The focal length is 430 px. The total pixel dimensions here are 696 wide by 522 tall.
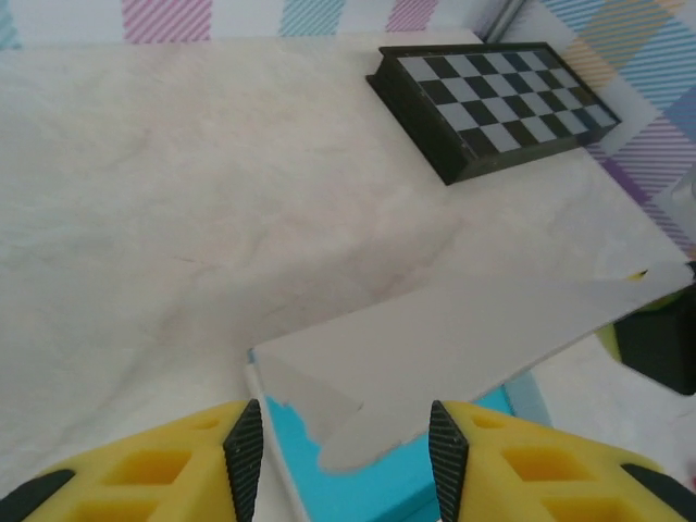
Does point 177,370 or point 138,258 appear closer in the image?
point 177,370

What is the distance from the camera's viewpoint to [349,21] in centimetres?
55.7

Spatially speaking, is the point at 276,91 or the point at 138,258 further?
the point at 276,91

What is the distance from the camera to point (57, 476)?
2.38 inches

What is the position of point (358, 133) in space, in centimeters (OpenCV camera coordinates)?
(1.8, -14.3, 47.1)

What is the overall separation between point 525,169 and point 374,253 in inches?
11.11

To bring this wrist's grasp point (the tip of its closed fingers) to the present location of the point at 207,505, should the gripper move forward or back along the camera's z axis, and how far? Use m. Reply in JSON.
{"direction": "back", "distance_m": 0.034}

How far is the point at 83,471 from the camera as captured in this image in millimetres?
62

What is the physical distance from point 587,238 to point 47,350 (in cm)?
54.8

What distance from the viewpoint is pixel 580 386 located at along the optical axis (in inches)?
15.31

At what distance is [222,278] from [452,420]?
0.900 ft

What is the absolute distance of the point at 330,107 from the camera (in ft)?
1.568

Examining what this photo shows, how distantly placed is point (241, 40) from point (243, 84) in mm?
76

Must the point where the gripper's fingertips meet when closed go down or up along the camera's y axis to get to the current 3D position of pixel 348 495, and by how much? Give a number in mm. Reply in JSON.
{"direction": "down", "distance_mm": 117}

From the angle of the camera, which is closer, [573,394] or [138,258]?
[138,258]

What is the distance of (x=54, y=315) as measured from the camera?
274 millimetres

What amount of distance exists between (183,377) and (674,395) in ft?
1.526

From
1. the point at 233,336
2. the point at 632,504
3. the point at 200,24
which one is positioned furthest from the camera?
the point at 200,24

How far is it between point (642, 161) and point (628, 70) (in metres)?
0.135

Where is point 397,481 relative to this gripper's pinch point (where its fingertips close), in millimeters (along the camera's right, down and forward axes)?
(37, 115, 198)

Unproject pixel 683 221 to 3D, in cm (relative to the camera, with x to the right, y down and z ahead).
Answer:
(50.3, -6.0, 62.2)

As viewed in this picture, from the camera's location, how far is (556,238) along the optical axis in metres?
0.492

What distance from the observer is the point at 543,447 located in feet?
0.225

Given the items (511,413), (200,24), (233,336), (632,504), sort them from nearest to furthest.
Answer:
(632,504) < (233,336) < (511,413) < (200,24)

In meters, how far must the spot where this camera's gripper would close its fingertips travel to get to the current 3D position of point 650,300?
0.199

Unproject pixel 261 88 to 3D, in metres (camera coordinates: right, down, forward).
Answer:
(-0.086, -0.186, 0.455)

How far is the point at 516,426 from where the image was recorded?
0.243 ft
